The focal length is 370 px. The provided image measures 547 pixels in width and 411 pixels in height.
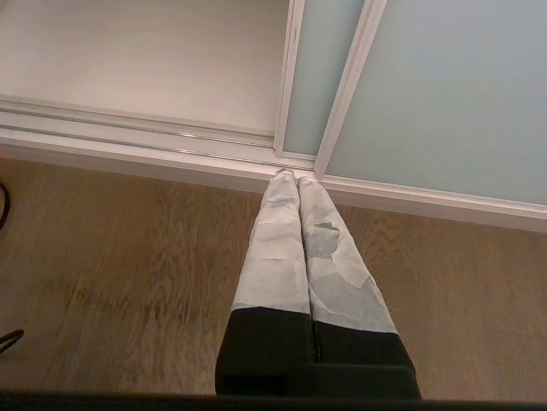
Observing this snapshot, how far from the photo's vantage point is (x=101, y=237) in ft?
2.429

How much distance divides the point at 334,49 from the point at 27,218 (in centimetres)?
68.8

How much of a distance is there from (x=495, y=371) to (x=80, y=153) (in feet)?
3.059

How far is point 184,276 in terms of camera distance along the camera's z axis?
0.720 metres

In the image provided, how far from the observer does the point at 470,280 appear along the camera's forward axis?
0.773 metres

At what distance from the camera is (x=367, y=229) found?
2.624 ft

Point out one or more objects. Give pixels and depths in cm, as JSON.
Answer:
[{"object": "wooden floor", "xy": [122, 257], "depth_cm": 72.6}]

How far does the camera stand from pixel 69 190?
779mm

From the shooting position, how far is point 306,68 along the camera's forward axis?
554mm

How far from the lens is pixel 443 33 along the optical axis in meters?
0.443

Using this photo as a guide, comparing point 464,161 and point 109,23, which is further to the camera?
point 109,23

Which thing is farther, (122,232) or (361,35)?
(122,232)

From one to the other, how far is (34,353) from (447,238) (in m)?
0.849

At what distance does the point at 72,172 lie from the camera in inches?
31.50

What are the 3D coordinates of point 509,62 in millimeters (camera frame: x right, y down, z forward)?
(300, -181, 472)

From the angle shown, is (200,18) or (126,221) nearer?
(126,221)

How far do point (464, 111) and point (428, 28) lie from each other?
166 millimetres

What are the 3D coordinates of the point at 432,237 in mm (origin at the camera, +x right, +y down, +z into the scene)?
(346, 70, 807)
